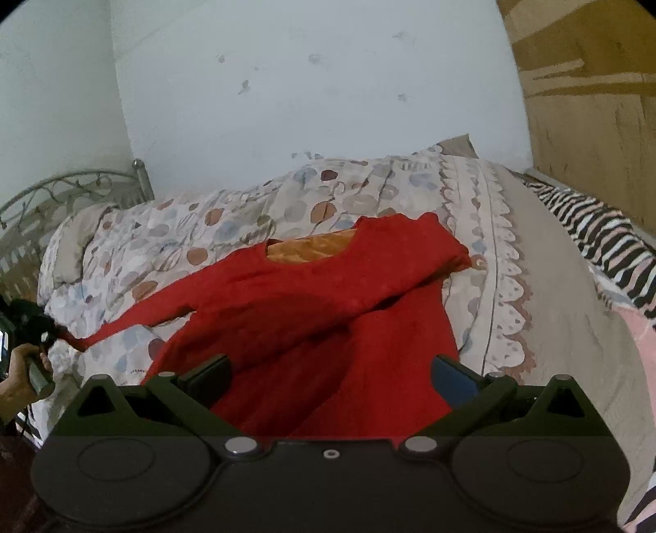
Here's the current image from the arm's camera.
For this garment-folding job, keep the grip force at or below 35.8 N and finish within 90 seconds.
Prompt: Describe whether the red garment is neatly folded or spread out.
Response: The red garment is loosely spread out and wrinkled, with one sleeve stretched to the left.

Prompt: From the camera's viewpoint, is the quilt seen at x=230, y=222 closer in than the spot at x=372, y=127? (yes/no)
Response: Yes

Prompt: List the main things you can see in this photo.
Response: In view are a bed with a metal headboard, dotted bedding, a red garment, zebra-striped fabric, a hand holding a dark device, and a black gripper.

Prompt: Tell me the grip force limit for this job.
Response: The grip force limit is 35.8 N.

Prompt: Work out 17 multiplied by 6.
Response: 17 multiplied by 6 is 102.

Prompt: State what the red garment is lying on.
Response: The red garment is lying on top of the dotted bedding on the bed.

